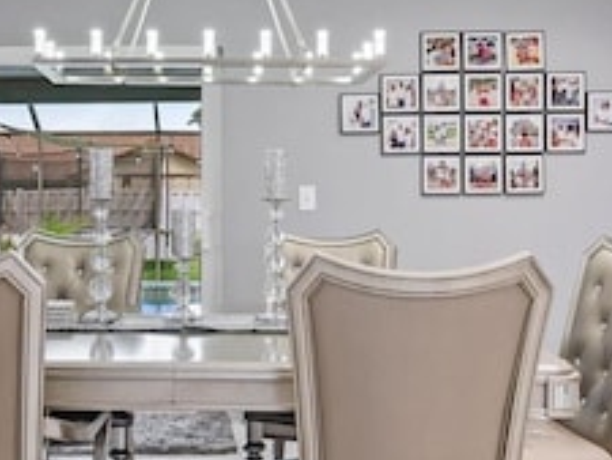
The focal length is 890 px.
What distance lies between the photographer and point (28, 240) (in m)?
3.46

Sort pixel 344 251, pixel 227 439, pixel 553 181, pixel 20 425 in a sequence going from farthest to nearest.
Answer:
pixel 553 181 > pixel 227 439 > pixel 344 251 > pixel 20 425

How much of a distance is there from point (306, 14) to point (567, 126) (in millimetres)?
1532

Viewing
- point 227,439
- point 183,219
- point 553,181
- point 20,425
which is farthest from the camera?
point 553,181

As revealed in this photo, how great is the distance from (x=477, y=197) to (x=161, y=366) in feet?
10.9

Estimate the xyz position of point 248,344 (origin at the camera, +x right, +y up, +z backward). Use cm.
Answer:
(-15, -30, -232)

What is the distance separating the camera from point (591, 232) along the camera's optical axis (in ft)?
16.6

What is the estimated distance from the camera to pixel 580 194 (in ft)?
16.6

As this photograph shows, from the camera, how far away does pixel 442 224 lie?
5017 mm

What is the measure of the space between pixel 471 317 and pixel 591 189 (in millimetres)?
3588

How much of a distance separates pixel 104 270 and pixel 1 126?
9.35 feet

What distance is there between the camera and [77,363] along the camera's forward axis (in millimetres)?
1950

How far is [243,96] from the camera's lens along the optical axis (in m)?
4.92

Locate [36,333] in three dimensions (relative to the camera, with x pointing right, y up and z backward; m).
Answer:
(-0.51, -0.20, -1.63)

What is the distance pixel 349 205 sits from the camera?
4967mm

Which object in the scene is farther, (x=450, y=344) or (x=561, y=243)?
(x=561, y=243)

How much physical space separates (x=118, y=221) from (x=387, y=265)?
7.11ft

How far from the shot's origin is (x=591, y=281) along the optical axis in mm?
2799

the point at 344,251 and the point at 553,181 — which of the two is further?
the point at 553,181

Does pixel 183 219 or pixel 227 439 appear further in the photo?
pixel 227 439

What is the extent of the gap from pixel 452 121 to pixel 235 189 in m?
1.23

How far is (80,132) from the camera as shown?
5077 millimetres

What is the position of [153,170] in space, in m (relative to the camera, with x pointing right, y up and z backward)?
(-0.88, 0.34, -5.06)
